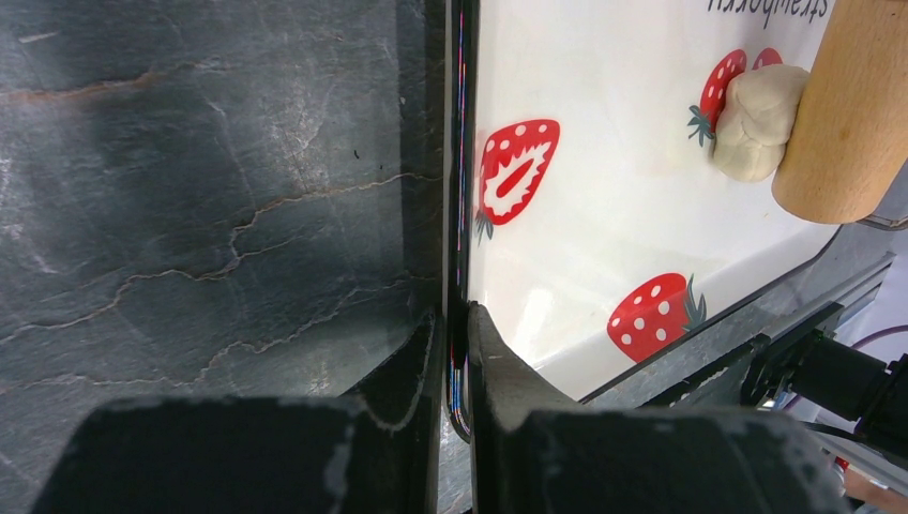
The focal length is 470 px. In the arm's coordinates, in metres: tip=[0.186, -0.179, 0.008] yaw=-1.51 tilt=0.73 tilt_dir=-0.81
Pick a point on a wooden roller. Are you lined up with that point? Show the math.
Wooden roller: at (846, 152)
Spot straight below the gripper: (455, 316)
Error right in the image ≈ 0.149 m
Error up in the image ≈ 0.042 m
Image right, in the arm's axes = (cos(yaw), sin(yaw)) = (cos(-1.51), sin(-1.51)) = (0.061, -0.998)
Image up, in the arm's axes = (-sin(yaw), cos(yaw)) = (0.998, 0.061)
Move = error right × image right + error up × image up = 0.149 × (0.061, -0.998) + 0.042 × (0.998, 0.061) = (0.051, -0.146) m
New position = tip + move = (0.186, -0.179) + (0.051, -0.146) = (0.237, -0.325) m
Length of the move = √(0.051² + (-0.146)²) = 0.155 m
Lined up (within 0.02 m)? 0.155 ≥ 0.02, so no
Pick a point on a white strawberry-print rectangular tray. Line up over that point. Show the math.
White strawberry-print rectangular tray: at (625, 243)
Spot straight below the gripper: (455, 316)
Error right in the image ≈ 0.092 m
Error up in the image ≈ 0.001 m
Image right, in the arm's axes = (cos(yaw), sin(yaw)) = (cos(-1.51), sin(-1.51)) = (0.061, -0.998)
Image up, in the arm's axes = (-sin(yaw), cos(yaw)) = (0.998, 0.061)
Move = error right × image right + error up × image up = 0.092 × (0.061, -0.998) + 0.001 × (0.998, 0.061) = (0.007, -0.092) m
New position = tip + move = (0.186, -0.179) + (0.007, -0.092) = (0.193, -0.271) m
Length of the move = √(0.007² + (-0.092)²) = 0.092 m
Lined up before moving (within 0.02 m)? 0.092 ≥ 0.02, so no
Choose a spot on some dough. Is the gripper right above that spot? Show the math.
Dough: at (755, 123)
Spot straight below the gripper: (455, 316)
Error right in the image ≈ 0.140 m
Error up in the image ≈ 0.050 m
Image right, in the arm's axes = (cos(yaw), sin(yaw)) = (cos(-1.51), sin(-1.51)) = (0.061, -0.998)
Image up, in the arm's axes = (-sin(yaw), cos(yaw)) = (0.998, 0.061)
Move = error right × image right + error up × image up = 0.140 × (0.061, -0.998) + 0.050 × (0.998, 0.061) = (0.058, -0.137) m
New position = tip + move = (0.186, -0.179) + (0.058, -0.137) = (0.244, -0.316) m
Length of the move = √(0.058² + (-0.137)²) = 0.149 m
Lined up (within 0.02 m)? 0.149 ≥ 0.02, so no
